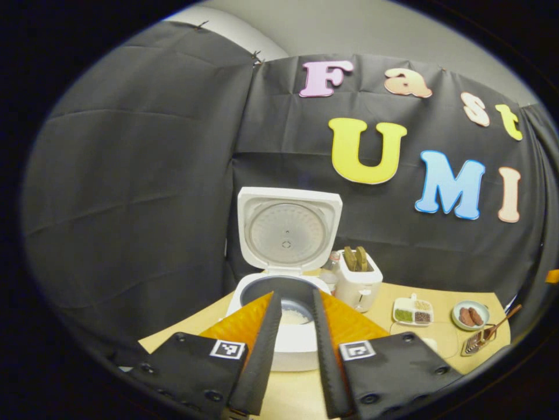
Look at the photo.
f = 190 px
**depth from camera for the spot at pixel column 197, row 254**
about 88.5 centimetres

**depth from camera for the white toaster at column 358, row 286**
about 48.3 centimetres

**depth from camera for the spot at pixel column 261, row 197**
about 43.3 centimetres

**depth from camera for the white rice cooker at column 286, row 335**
about 25.0 centimetres

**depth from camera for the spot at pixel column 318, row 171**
about 85.5 centimetres

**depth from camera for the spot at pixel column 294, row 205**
about 44.9 centimetres

